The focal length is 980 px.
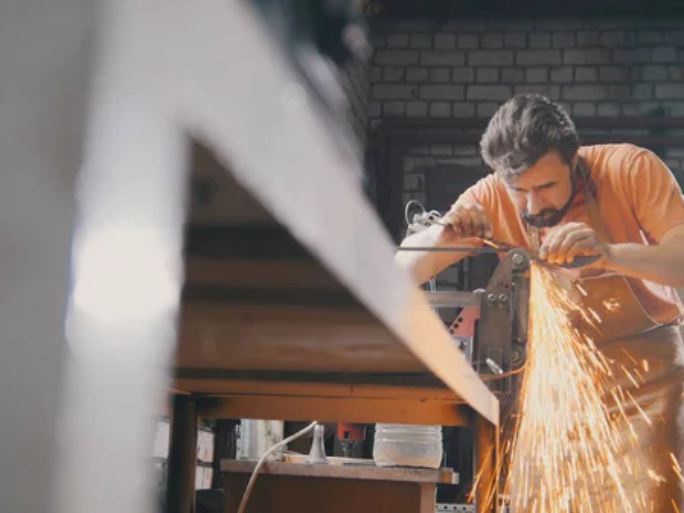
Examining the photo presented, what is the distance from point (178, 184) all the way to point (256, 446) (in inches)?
122

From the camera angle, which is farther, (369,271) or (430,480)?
(430,480)

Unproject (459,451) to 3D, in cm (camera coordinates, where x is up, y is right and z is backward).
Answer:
(-82, 49, -410)

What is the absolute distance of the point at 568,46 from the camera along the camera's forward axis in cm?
442

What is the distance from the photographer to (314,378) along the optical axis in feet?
3.83

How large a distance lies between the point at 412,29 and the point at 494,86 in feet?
1.53

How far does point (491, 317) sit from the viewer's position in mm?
2308

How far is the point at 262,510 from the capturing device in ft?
7.50

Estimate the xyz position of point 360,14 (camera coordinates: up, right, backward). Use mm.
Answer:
(1022, 77, -4122)

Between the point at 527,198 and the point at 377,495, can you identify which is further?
the point at 527,198

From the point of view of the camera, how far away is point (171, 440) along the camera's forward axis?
175cm

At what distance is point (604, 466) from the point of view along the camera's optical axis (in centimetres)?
323

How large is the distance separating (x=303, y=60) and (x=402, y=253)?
4.85 feet

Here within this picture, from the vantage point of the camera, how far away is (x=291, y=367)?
1050 millimetres

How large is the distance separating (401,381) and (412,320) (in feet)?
1.61

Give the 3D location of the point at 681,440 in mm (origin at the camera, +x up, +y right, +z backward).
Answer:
(-606, 1116, -3224)

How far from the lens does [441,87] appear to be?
4475 mm

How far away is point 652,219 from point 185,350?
282 centimetres

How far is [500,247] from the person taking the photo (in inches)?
134

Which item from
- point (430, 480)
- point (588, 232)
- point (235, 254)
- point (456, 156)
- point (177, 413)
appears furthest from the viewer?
point (456, 156)

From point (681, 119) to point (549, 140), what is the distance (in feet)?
3.75

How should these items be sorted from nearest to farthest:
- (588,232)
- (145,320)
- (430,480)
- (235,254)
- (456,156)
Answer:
1. (145,320)
2. (235,254)
3. (430,480)
4. (588,232)
5. (456,156)

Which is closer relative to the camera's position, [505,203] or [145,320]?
[145,320]
